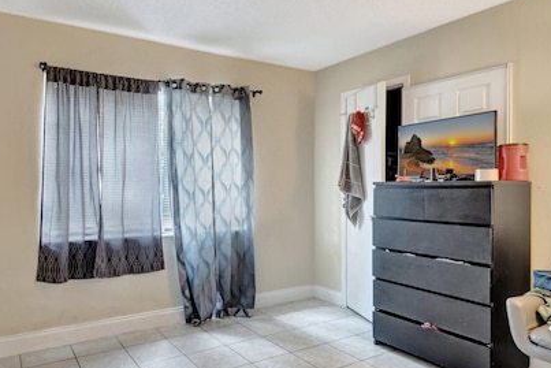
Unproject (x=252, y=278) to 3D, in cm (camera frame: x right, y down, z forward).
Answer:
(-25, 91, 369)

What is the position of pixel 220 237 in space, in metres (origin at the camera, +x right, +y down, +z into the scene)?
(-0.53, 0.50, 3.56)

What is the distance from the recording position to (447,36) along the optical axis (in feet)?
10.6

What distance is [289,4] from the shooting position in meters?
2.74

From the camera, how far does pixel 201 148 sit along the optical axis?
3.46 m

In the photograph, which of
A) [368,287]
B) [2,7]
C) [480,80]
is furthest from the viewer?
[368,287]

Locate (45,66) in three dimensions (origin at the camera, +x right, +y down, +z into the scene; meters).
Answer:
(-1.72, -0.88, 2.65)

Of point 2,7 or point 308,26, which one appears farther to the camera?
point 308,26

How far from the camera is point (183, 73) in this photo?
3.43m

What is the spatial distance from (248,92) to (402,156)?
1.53m

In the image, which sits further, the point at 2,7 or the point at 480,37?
the point at 480,37

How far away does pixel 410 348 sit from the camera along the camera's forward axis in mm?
2888

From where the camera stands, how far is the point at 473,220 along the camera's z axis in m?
2.56

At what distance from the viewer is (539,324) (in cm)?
229

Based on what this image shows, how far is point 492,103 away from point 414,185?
0.80 meters

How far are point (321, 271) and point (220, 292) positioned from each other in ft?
4.20

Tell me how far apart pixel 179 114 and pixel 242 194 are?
39.0 inches

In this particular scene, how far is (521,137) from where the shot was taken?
9.33 feet

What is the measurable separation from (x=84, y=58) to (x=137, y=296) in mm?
2024

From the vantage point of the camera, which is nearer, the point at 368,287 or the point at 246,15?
the point at 246,15

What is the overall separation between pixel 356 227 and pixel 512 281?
134cm

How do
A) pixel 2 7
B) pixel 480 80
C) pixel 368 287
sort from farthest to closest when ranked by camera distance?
pixel 368 287
pixel 480 80
pixel 2 7

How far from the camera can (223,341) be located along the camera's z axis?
3.02 metres
